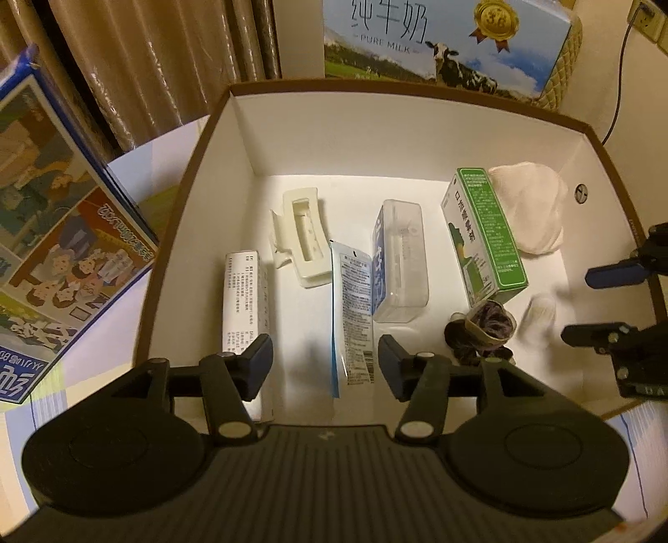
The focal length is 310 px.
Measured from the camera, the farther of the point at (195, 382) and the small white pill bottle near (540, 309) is the small white pill bottle near (540, 309).
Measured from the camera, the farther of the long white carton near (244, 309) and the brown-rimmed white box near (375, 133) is the brown-rimmed white box.
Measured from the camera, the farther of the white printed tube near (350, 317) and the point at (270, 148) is the point at (270, 148).
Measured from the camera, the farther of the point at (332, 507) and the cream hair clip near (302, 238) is the cream hair clip near (302, 238).
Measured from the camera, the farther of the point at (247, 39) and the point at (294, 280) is the point at (247, 39).
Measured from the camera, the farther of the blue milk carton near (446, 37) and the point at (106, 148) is the point at (106, 148).
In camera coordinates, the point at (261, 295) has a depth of 23.0 cm.
